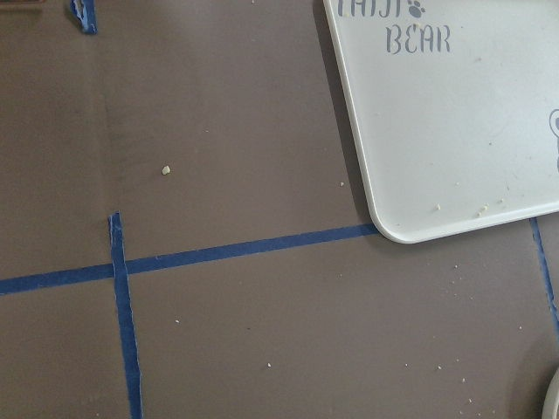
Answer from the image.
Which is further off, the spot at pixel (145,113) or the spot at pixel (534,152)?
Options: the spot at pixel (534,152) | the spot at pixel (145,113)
the spot at pixel (534,152)
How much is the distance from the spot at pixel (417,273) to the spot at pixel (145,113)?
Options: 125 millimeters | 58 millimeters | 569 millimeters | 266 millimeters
266 millimeters
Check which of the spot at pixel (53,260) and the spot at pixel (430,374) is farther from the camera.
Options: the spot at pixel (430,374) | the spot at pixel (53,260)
the spot at pixel (430,374)
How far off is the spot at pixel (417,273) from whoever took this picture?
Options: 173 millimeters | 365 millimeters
365 millimeters
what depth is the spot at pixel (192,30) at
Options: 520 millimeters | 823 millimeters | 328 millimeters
328 millimeters
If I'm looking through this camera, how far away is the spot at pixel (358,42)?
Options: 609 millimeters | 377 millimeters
377 millimeters
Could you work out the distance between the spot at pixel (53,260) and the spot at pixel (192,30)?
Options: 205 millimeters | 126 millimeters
205 millimeters
